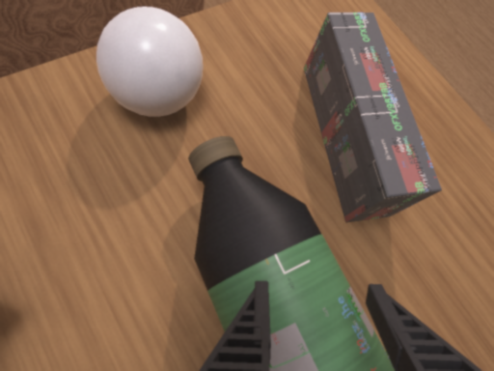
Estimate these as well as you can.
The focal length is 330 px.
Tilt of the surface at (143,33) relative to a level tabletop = 10 degrees
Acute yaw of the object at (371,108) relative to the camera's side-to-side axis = 80 degrees
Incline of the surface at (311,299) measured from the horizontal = 5 degrees
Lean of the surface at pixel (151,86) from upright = 27 degrees
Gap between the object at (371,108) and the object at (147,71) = 87 millimeters
